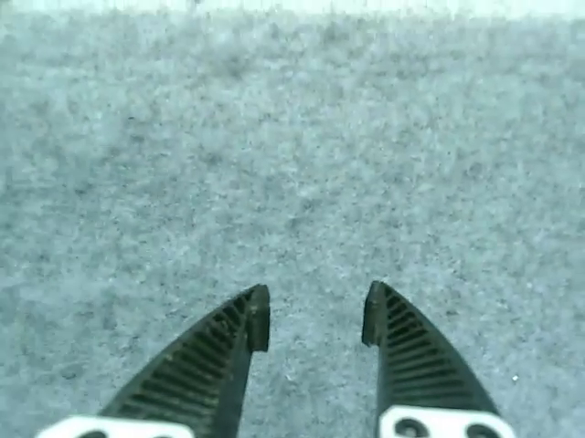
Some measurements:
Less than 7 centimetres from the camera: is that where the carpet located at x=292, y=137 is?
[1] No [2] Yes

1

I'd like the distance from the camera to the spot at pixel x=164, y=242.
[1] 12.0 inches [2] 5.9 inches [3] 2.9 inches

2

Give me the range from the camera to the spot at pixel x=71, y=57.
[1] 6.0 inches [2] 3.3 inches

1

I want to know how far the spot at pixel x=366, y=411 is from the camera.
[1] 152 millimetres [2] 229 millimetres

1

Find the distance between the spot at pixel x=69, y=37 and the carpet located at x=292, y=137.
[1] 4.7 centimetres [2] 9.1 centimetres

2

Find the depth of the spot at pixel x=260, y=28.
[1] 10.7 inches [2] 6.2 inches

2

